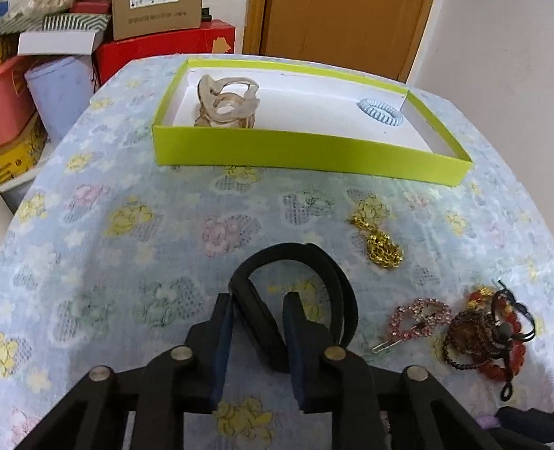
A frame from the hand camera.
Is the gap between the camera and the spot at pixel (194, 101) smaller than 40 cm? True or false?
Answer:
true
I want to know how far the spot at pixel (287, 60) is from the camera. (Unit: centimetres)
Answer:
37.2
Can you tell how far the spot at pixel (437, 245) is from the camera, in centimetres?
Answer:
17.7
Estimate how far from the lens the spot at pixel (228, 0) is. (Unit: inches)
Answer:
26.2
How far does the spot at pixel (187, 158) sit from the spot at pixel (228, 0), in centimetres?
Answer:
85.0
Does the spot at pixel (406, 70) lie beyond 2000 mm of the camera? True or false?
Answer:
false
